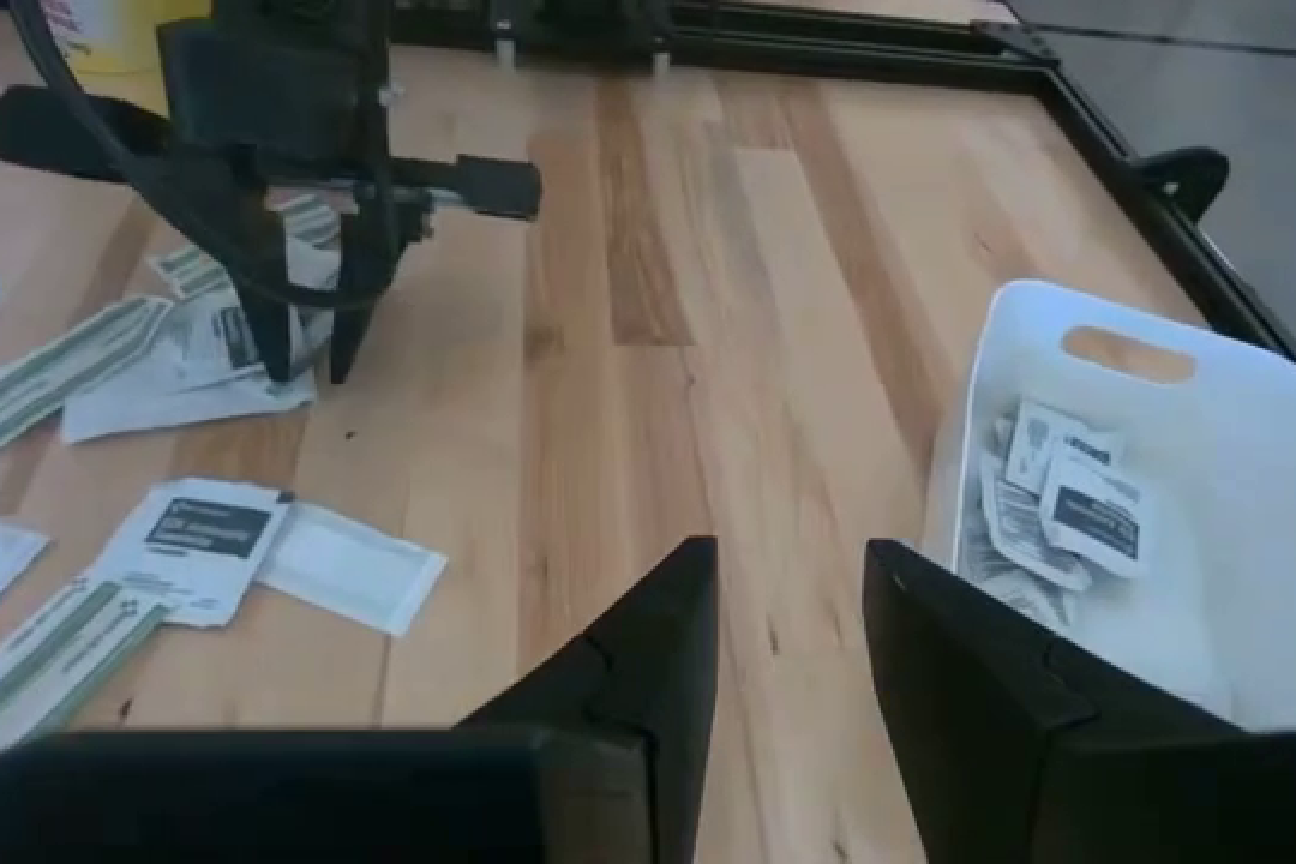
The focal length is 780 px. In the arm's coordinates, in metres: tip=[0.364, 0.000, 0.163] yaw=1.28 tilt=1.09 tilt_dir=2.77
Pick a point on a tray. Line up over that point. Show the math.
Tray: pixel (1258, 457)
Going straight down, the gripper lands at: (674, 862)
Error right in the picture ≈ 0.238 m
Error up in the picture ≈ 0.151 m
Picture right, in the arm's axes = (cos(yaw), sin(yaw)) = (cos(1.28), sin(1.28)) = (0.287, 0.958)
Picture up, in the arm's axes = (-sin(yaw), cos(yaw)) = (-0.958, 0.287)
Move = error right × picture right + error up × picture up = 0.238 × (0.287, 0.958) + 0.151 × (-0.958, 0.287) = (-0.076, 0.271) m
New position = tip + move = (0.364, 0.000) + (-0.076, 0.271) = (0.288, 0.271) m
Length of the move = √((-0.076)² + 0.271²) = 0.281 m
Lined up to begin with (within 0.02 m)? 0.281 ≥ 0.02, so no
